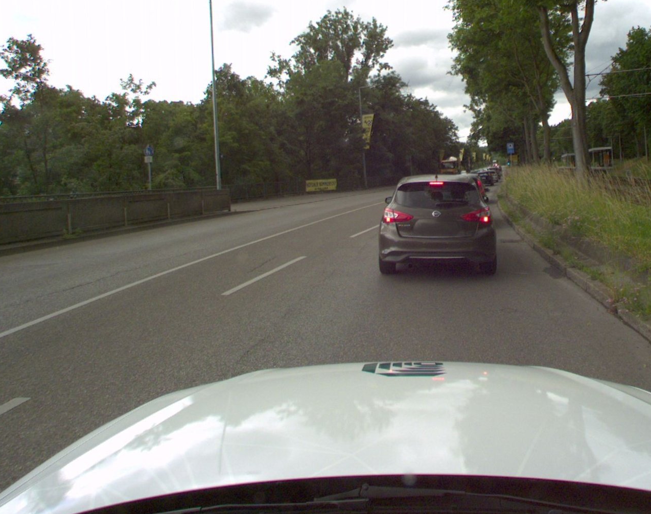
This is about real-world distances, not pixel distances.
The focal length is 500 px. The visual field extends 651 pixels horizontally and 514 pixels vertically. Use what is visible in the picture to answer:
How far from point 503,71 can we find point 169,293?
21.1m

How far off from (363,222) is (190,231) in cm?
517

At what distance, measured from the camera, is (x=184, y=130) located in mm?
31359

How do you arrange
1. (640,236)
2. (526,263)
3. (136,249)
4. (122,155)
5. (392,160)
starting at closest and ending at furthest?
(640,236), (526,263), (136,249), (122,155), (392,160)

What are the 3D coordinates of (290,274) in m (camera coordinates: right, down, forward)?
(-0.50, 0.23, 7.98)

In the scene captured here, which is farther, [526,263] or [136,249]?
[136,249]

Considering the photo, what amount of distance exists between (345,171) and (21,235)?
1418 inches

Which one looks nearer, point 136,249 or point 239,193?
point 136,249

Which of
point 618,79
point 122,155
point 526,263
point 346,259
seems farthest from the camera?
point 618,79

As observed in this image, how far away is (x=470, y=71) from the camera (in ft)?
76.4

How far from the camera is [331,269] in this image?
8269mm

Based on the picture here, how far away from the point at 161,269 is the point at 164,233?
630cm

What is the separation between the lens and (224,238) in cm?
1310

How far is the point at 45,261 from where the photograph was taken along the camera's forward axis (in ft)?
34.4

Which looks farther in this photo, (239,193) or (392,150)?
(392,150)

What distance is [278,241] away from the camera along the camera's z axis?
12011 millimetres

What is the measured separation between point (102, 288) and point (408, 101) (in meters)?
66.7

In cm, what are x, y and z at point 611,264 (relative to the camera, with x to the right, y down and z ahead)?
(379, 12, 621)

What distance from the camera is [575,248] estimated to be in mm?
7792

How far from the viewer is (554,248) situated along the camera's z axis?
8.15 metres

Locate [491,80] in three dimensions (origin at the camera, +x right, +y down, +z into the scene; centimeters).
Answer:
(906, -937, 2497)

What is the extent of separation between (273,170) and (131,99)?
11236 millimetres

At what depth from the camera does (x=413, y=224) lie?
7.06 metres
